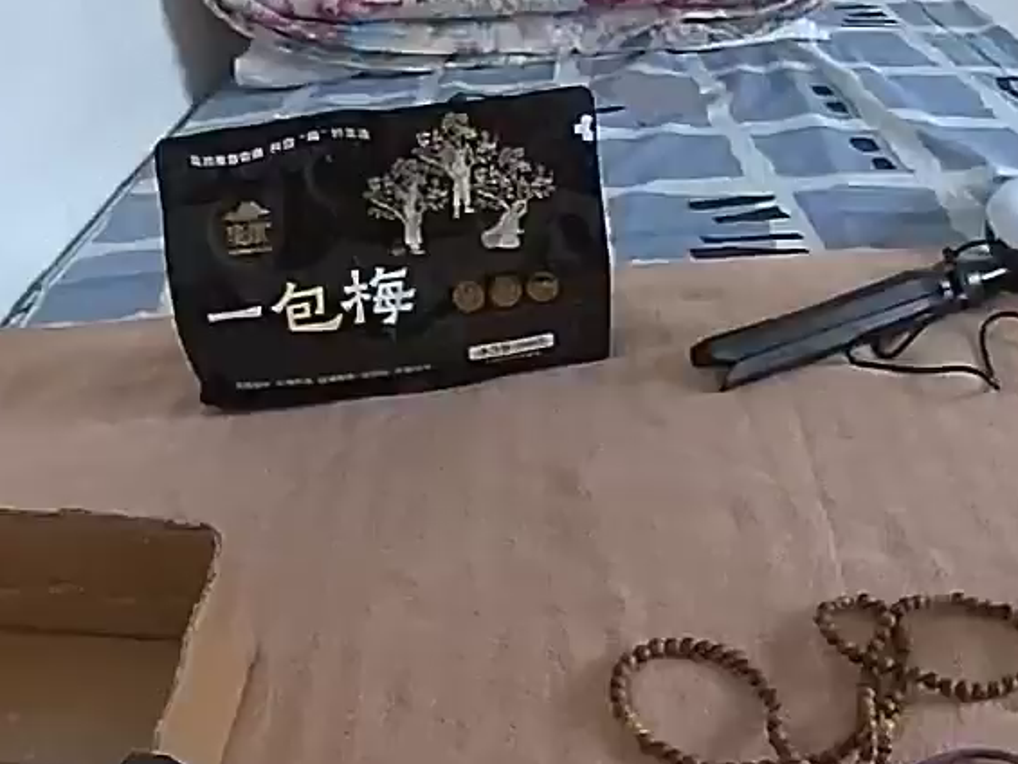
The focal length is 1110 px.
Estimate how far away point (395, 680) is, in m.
0.421
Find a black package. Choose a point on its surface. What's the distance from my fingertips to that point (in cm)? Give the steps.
Where the fingertips would meet: at (655, 743), depth ≈ 13.1 cm
Black package: at (348, 249), depth ≈ 55.9 cm
Ahead = object depth − fingertip depth = 55.9 − 13.1 = 42.8 cm
Right of the fingertips ≈ -16.1 cm
Down from the fingertips ≈ -14.2 cm
Distance = √(ahead² + right² + down²) = √(42.8² + (-16.1)² + (-14.2)²) = 47.9 cm
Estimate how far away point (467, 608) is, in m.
0.454
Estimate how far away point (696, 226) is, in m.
0.796
